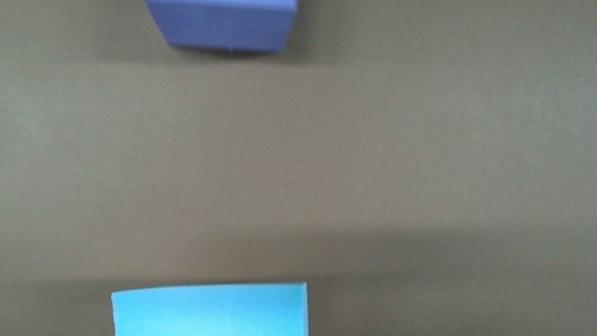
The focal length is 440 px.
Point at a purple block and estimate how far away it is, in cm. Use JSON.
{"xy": [207, 4], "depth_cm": 17.0}
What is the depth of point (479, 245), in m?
0.247
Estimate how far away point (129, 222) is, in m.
0.236
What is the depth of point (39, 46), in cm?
22.3
